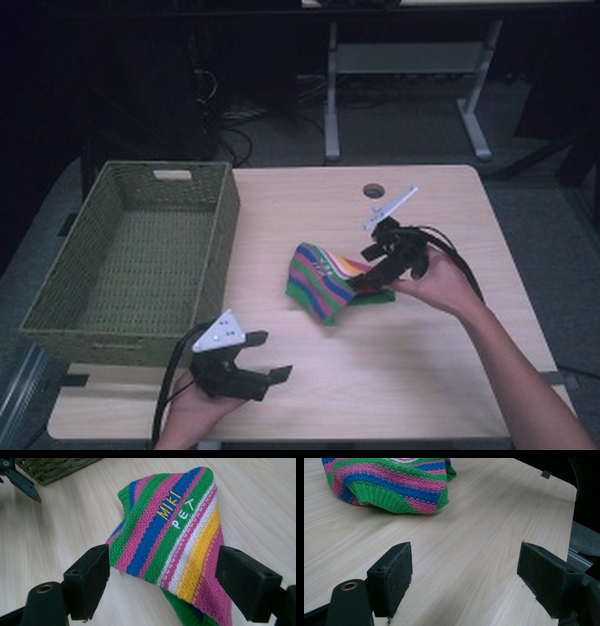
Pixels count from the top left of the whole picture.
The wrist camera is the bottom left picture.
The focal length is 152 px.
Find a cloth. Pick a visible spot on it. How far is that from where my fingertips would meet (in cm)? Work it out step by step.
Where the fingertips would meet: pixel (159, 551), depth ≈ 11.2 cm
Cloth: pixel (167, 528), depth ≈ 16.0 cm
Ahead = object depth - fingertip depth = 16.0 - 11.2 = 4.8 cm
Right of the fingertips ≈ 1.2 cm
Down from the fingertips ≈ -2.1 cm
Total distance = √(ahead² + right² + down²) = √(4.8² + 1.2² + (-2.1)²) = 5.4 cm
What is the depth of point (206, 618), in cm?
15.5
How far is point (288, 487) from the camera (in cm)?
19.7
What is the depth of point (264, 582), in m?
0.062
